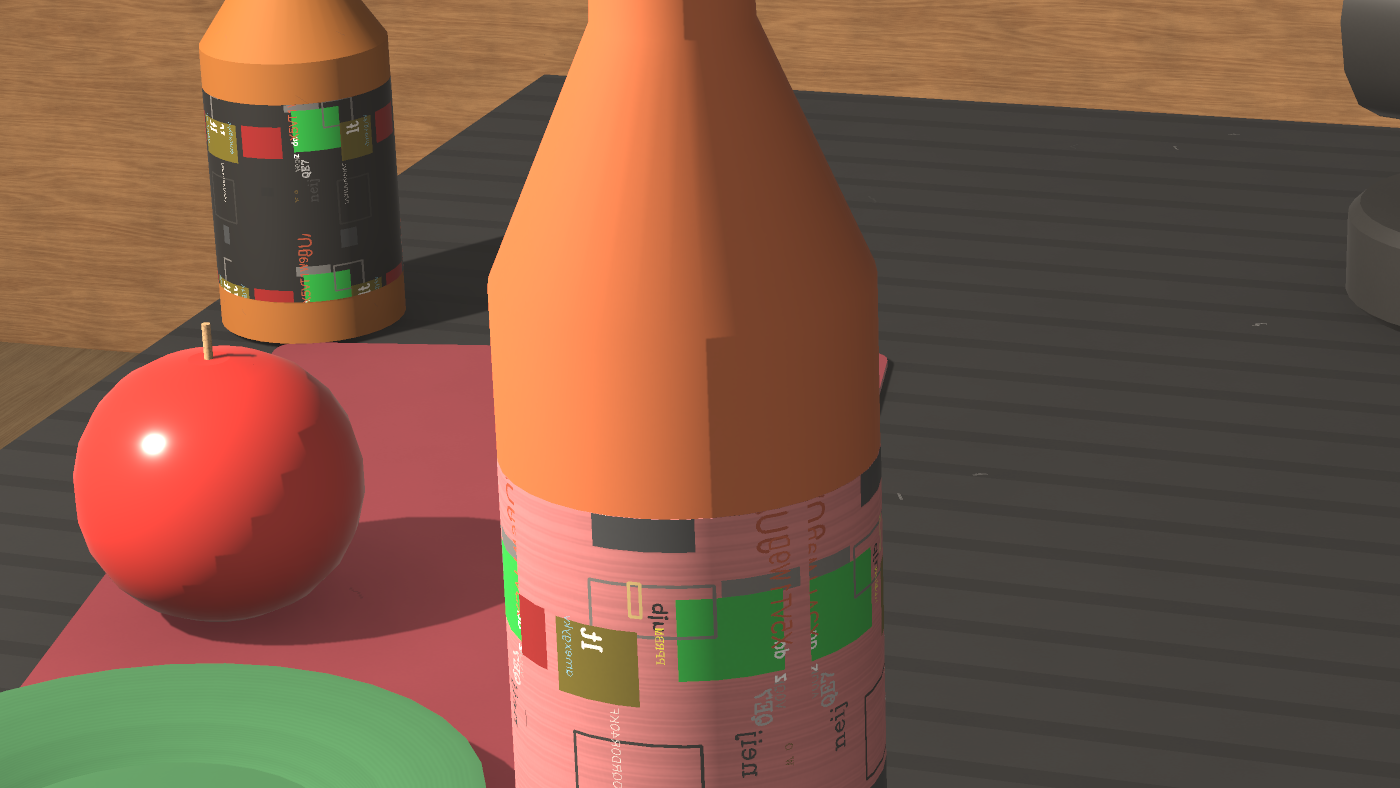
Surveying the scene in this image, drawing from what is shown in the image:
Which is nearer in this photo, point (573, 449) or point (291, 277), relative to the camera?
point (573, 449)

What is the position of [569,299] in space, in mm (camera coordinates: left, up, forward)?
(24, 18, 663)

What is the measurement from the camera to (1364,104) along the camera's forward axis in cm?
120.9

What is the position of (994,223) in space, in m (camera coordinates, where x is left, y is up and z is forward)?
(-0.110, 0.064, 1.331)

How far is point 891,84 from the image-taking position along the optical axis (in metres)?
3.631

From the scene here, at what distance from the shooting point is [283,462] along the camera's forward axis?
0.968 m

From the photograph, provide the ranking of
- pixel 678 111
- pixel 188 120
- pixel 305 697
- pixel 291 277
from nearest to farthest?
pixel 678 111
pixel 305 697
pixel 291 277
pixel 188 120

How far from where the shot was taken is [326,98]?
1.196 metres

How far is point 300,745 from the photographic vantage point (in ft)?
2.975

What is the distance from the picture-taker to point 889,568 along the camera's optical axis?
102.8 centimetres

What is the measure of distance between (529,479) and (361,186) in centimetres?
54.5

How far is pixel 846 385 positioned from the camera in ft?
2.218

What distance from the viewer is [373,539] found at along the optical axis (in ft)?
3.465

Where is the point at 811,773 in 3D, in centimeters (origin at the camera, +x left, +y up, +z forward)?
(-2.2, -7.4, 69.5)

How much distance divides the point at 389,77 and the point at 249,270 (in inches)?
3.23

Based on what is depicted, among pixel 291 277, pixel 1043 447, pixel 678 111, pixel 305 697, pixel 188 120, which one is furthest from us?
pixel 188 120

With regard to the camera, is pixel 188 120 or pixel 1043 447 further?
pixel 188 120

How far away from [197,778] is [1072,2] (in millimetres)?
2731

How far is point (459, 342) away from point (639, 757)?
0.550m

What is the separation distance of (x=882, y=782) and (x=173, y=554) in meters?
0.307

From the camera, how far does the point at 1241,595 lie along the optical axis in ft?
3.286

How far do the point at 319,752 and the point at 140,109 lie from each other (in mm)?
3087
